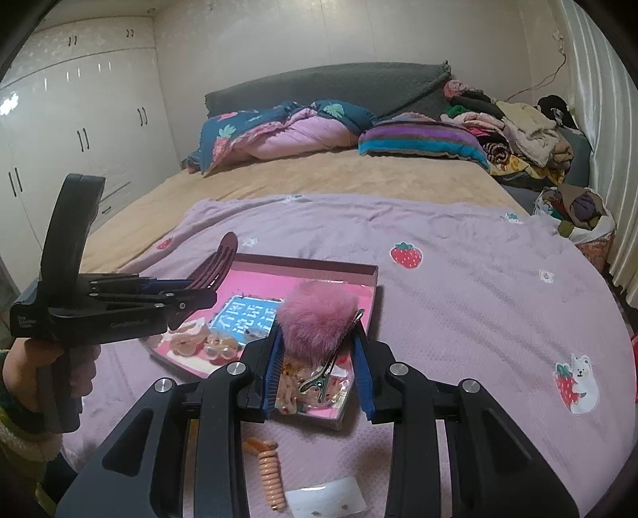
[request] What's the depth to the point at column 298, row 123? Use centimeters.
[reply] 117.1 cm
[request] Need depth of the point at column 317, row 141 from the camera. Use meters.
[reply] 1.165 m
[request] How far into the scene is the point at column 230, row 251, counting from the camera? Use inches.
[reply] 8.6 in
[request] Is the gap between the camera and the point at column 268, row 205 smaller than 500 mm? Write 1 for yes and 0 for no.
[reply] 0
